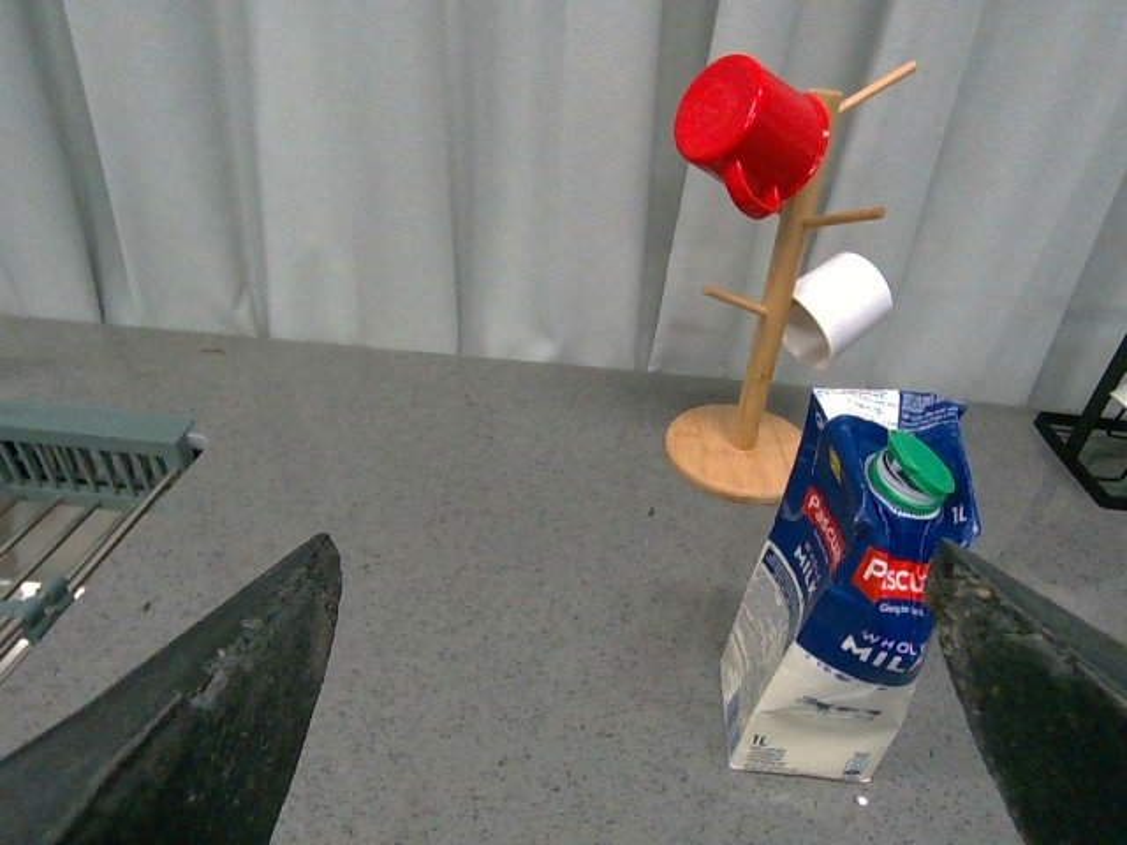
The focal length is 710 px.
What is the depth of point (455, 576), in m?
0.47
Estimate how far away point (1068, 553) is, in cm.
53.3
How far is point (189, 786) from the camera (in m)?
0.07
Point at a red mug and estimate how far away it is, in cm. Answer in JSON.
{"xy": [747, 125], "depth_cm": 40.0}
